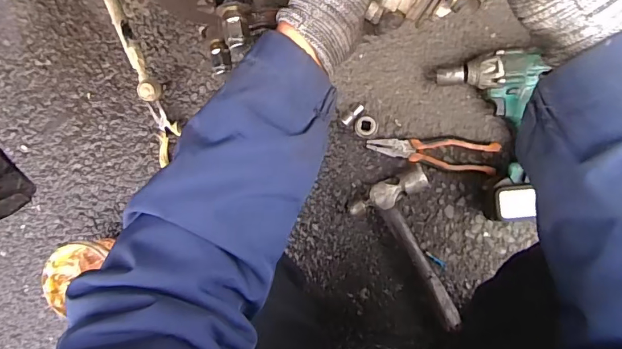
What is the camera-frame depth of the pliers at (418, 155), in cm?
68.2
